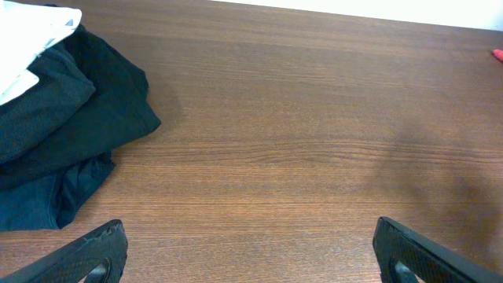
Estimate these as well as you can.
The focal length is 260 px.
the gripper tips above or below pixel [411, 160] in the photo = Below
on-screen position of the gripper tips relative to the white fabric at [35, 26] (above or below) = Below
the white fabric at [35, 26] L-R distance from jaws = Left: 24.7 cm
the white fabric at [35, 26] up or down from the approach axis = Up
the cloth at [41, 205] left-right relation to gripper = Left
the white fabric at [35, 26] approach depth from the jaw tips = 24.5 cm
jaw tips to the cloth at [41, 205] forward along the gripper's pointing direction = 13.2 cm
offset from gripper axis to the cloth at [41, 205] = Left: 21.6 cm and down: 10.0 cm
